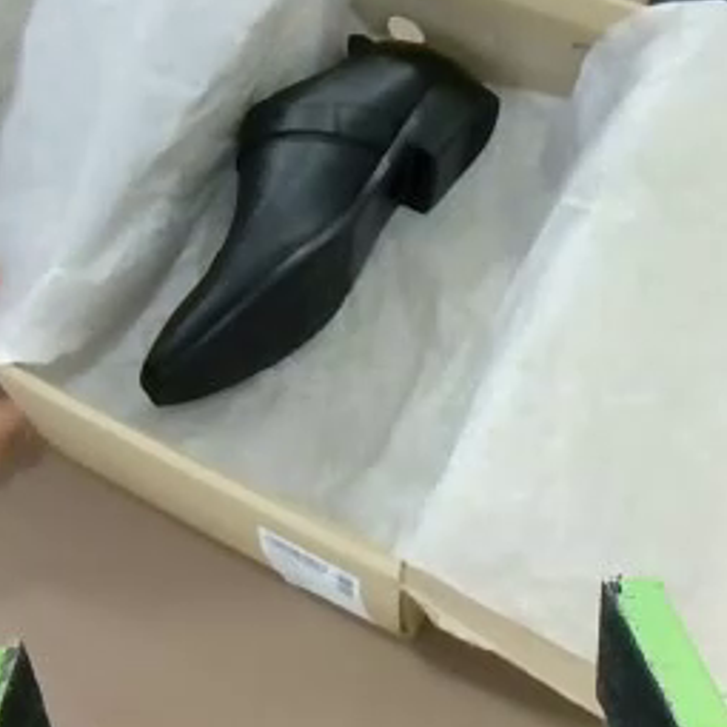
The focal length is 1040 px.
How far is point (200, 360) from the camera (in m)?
0.505
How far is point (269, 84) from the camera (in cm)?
58.8
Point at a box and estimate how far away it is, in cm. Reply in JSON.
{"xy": [517, 27], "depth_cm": 58.3}
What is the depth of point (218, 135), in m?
0.560
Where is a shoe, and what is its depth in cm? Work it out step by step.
Location: (372, 135)
Edges: (236, 168), (354, 276)
Apparent size = √((354 − 236)² + (276 − 168)²) = 160 px
Real size ≈ 8.3 cm
Distance from the camera = focal length × real size / apparent size = 1040 × 8.3 / 160 = 54.0 cm
